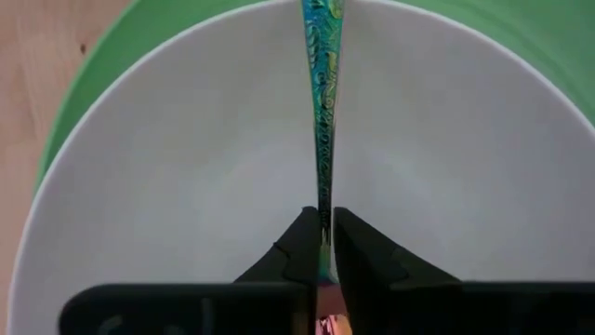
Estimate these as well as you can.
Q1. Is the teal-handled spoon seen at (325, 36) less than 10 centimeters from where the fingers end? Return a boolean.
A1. True

